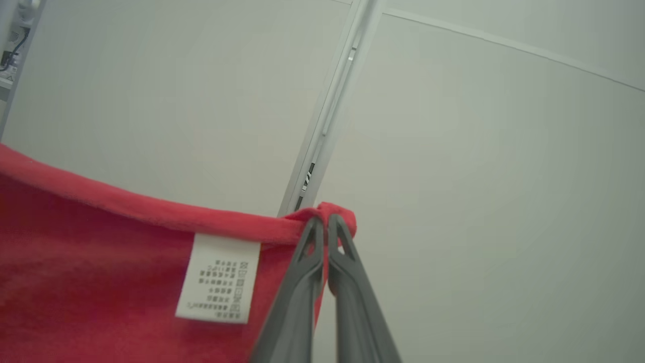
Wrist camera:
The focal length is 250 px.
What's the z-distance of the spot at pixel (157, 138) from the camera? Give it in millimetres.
About 665 mm.
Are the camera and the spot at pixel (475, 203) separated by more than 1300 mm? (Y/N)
N.
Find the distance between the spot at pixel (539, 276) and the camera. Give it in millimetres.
About 505 mm.
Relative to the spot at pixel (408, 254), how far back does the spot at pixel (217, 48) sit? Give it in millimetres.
About 89 mm.
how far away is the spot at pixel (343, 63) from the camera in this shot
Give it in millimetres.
About 573 mm.
